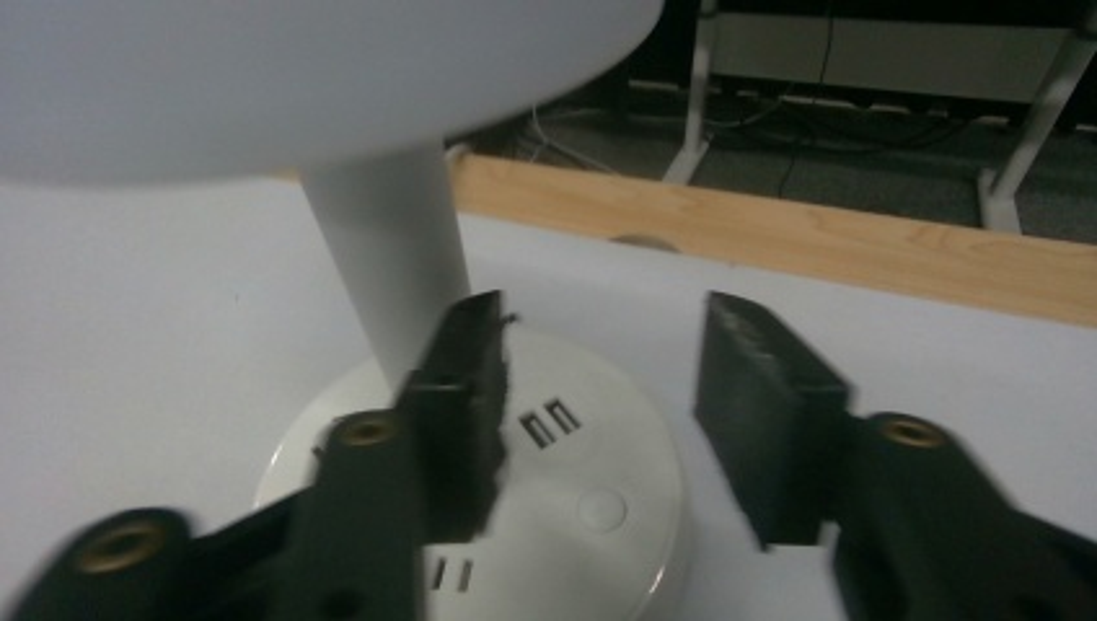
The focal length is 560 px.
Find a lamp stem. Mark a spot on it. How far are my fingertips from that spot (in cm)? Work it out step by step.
Where the fingertips would meet: at (591, 353), depth ~ 11.2 cm
Lamp stem: at (379, 197), depth ~ 8.5 cm
Forward = object depth - fingertip depth = 8.5 - 11.2 = -2.7 cm
Right of the fingertips ~ -3.4 cm
Down from the fingertips ~ -2.6 cm
Total distance = sqrt(forward**2 + right**2 + down**2) = sqrt((-2.7)**2 + (-3.4)**2 + (-2.6)**2) = 5.1 cm
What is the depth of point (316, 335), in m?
0.24
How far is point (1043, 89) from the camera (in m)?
1.28
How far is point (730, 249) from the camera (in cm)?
30.9
